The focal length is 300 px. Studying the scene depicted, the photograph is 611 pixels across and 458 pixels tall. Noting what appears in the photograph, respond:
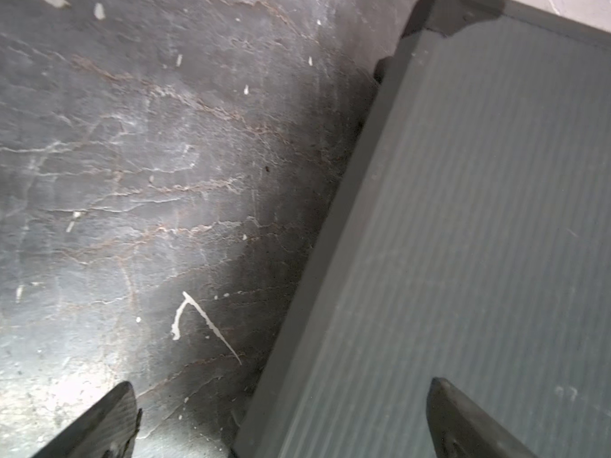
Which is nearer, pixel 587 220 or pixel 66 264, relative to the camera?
pixel 66 264

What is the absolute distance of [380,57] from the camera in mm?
259

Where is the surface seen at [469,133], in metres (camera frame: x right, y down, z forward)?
(0.084, -0.046, 0.164)

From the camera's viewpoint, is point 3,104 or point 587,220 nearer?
point 3,104

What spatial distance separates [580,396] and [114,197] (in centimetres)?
22.8

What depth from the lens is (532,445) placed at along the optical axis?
14.5 centimetres

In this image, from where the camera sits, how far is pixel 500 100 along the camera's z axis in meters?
0.17

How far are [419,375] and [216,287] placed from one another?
115 millimetres

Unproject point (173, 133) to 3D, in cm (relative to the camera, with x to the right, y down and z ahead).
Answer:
(-6.4, -4.3, 14.0)

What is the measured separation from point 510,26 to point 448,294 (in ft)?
0.46

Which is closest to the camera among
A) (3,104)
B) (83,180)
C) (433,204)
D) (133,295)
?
(3,104)

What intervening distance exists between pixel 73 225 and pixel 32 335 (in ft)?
0.14

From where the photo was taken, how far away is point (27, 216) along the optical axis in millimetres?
105

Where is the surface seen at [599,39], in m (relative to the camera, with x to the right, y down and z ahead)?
(0.154, -0.094, 0.174)

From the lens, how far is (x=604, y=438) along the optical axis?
0.15 m

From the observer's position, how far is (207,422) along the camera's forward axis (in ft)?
0.59

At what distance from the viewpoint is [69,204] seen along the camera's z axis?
0.11 m

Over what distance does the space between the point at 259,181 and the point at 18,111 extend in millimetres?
112

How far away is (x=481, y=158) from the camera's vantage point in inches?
6.37

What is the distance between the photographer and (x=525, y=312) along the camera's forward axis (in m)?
0.15

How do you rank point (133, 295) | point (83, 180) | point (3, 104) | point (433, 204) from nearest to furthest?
point (3, 104) < point (83, 180) < point (133, 295) < point (433, 204)

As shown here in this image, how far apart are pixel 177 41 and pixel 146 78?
0.077ft
